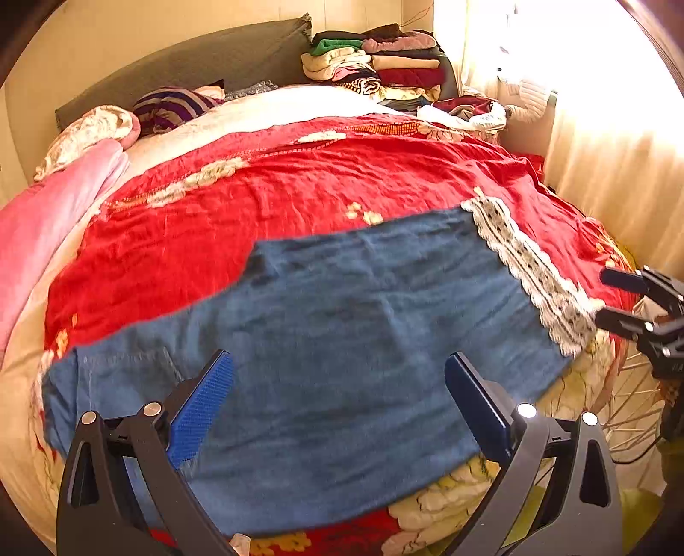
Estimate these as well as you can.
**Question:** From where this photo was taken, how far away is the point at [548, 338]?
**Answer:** 17.4 centimetres

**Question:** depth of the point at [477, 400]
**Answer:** 7.5 centimetres

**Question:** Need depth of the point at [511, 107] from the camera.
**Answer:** 102.6 centimetres

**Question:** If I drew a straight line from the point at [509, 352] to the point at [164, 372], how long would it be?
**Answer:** 26.6 centimetres

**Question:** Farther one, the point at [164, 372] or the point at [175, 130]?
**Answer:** The point at [175, 130]

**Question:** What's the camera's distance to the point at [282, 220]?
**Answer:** 29.2 centimetres

